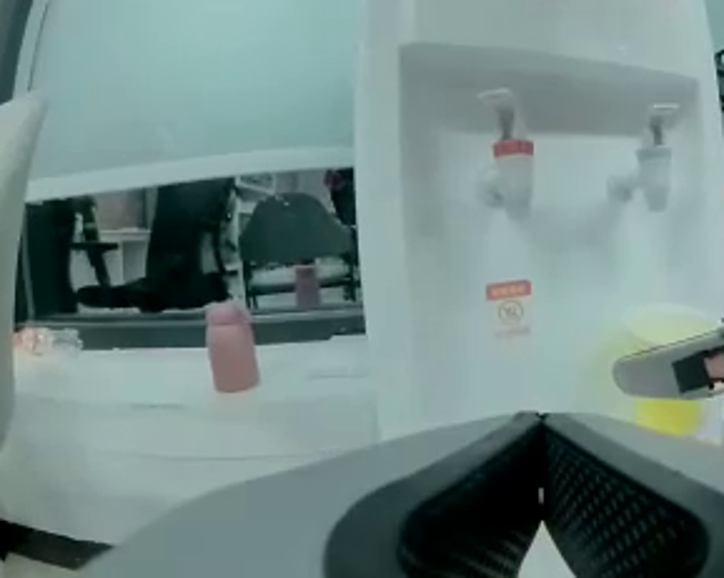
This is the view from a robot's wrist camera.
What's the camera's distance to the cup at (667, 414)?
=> 0.223 meters
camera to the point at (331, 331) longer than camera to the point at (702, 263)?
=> Yes
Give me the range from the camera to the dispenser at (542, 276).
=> 0.251 meters
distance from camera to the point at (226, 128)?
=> 0.903 meters
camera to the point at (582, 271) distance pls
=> 0.248 meters
